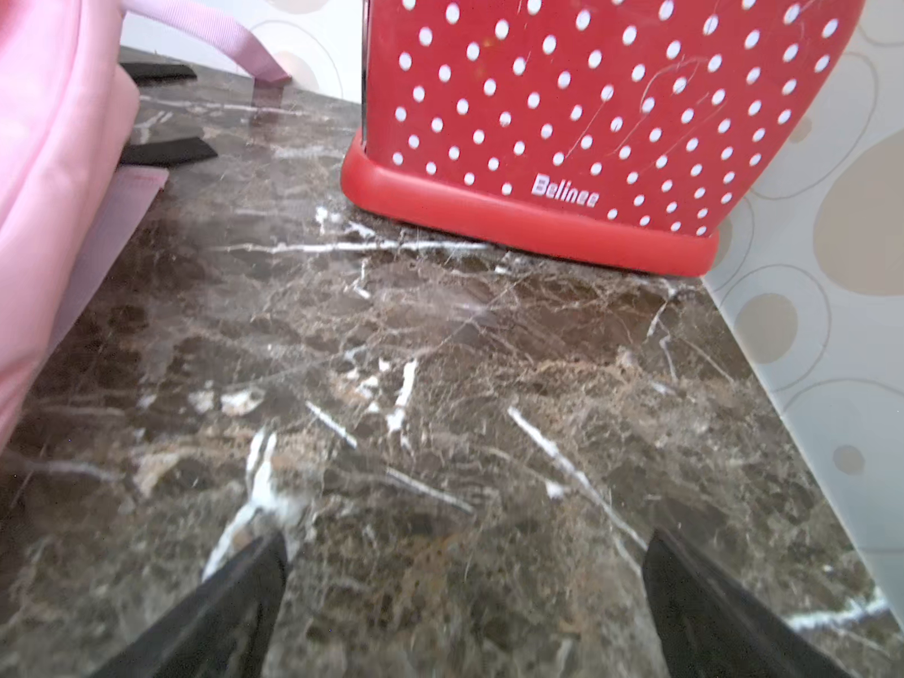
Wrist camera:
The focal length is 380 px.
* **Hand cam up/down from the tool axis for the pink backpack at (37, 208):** up
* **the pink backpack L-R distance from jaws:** 14.4 centimeters left
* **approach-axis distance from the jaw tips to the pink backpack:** 6.7 centimeters
